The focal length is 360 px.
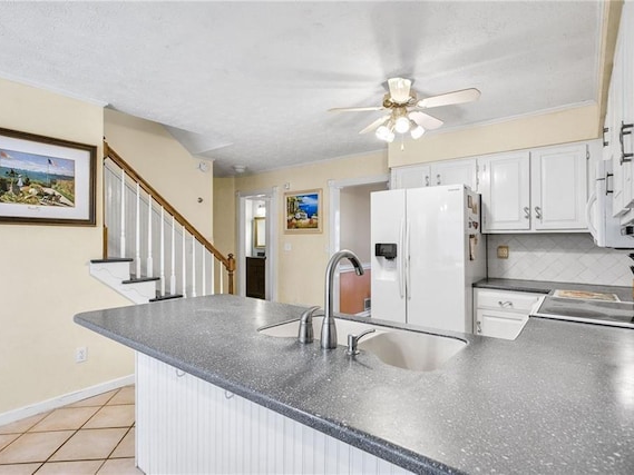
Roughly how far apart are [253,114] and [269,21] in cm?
128

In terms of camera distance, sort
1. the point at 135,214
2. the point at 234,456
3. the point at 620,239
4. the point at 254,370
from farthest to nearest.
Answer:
the point at 135,214 > the point at 620,239 > the point at 234,456 > the point at 254,370

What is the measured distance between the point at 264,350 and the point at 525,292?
2424 millimetres

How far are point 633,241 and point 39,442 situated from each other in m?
3.35

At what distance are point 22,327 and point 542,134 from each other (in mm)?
4088

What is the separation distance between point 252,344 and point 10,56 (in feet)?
7.39

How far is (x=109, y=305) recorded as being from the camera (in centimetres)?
276

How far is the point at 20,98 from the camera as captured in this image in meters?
2.33

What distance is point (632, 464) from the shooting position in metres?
0.56

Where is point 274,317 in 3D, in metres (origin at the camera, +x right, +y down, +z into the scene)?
(-0.19, 0.36, 1.60)

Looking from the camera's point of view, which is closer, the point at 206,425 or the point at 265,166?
the point at 206,425

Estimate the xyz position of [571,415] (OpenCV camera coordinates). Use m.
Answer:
(0.51, 0.36, 0.72)

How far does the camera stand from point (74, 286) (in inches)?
101

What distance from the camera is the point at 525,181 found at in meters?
3.00

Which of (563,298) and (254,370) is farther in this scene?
(563,298)

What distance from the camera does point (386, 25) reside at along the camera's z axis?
1739 millimetres

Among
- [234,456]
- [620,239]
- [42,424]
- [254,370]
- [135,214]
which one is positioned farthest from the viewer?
[135,214]

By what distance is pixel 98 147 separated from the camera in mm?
2710

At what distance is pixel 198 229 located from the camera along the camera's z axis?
171 inches

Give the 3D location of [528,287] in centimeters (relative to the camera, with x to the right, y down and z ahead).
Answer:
(165, 39, 279)

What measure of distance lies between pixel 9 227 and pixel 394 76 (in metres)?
2.66

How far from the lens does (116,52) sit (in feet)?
6.52

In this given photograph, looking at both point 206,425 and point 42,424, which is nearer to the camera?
point 206,425
